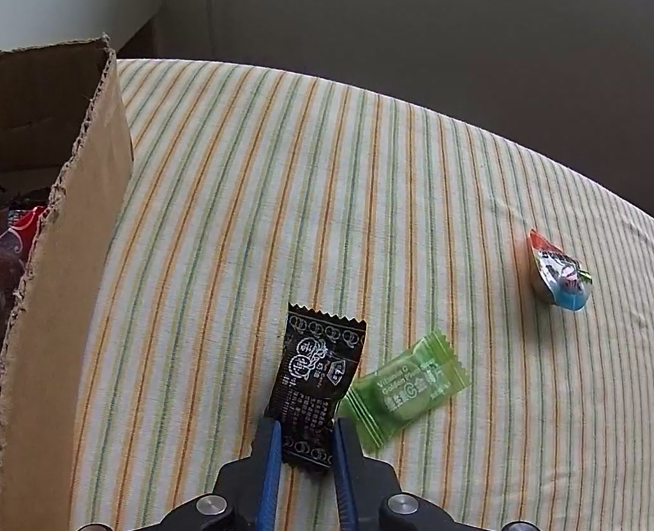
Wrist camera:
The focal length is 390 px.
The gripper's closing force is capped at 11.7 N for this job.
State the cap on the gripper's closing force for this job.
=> The closing force is capped at 11.7 N.
200 mm — is the spot at pixel <494, 290> closer than that to the camera?
=> Yes
Give the depth of the striped desk at <536, 415> relative to the camera. [millimetres]
=> About 140 mm
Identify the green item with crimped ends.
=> It is a small wrapped packet, probably a candy or snack, in a green wrapper.
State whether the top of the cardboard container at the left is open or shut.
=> The top of the cardboard container is open.
What's the depth of the cardboard box at <58, 261> in this frame in millimetres?
=> About 81 mm
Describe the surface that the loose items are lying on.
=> They are lying on a pale cloth with orange and green stripes.
